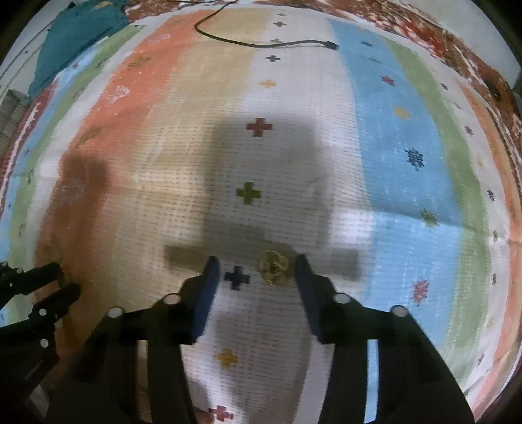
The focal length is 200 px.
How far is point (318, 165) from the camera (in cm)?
13.4
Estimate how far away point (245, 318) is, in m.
0.111
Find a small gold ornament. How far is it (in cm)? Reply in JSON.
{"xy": [274, 266], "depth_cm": 11.9}
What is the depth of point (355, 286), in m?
0.112
